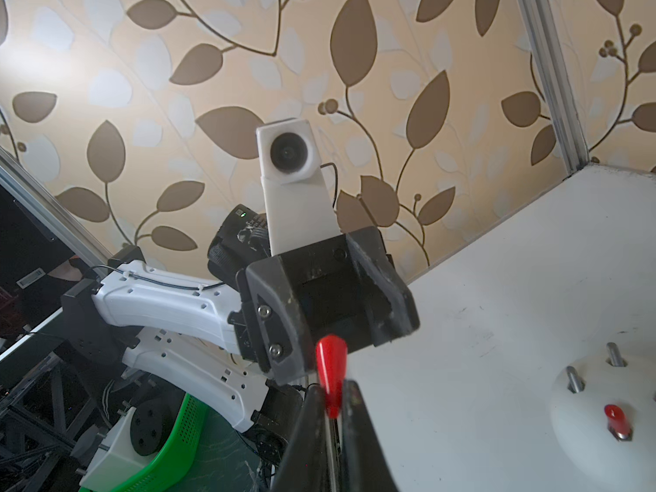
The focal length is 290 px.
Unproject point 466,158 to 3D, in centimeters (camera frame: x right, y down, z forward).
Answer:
(32.2, -18.9, 67.1)

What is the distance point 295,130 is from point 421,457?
1.435ft

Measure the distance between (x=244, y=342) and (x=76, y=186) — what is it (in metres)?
0.595

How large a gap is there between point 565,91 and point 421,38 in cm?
33.4

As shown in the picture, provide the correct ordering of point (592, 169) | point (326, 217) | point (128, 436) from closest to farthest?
1. point (326, 217)
2. point (592, 169)
3. point (128, 436)

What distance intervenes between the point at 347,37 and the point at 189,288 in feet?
1.694

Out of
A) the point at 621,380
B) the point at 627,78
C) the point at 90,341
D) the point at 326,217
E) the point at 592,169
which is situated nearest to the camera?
the point at 326,217

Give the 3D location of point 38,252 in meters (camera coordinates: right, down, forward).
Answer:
(-0.753, 0.015, 0.765)

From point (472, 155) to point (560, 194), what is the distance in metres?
0.191

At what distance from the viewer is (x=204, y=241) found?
69.5 centimetres

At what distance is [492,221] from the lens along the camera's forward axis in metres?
0.738

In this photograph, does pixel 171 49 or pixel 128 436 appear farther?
pixel 128 436

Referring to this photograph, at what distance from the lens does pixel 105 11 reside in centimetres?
51.2

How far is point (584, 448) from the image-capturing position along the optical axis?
257 mm

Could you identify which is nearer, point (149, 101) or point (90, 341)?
point (90, 341)

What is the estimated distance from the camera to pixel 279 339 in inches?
7.04

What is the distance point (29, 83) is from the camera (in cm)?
54.6

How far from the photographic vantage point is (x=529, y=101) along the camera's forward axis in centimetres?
63.5

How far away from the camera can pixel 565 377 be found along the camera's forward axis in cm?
28.8

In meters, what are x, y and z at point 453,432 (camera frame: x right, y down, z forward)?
(0.175, 0.239, 0.415)

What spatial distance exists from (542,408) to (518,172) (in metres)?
0.513

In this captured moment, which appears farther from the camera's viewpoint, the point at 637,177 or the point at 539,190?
the point at 539,190

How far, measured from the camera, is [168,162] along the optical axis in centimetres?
61.9
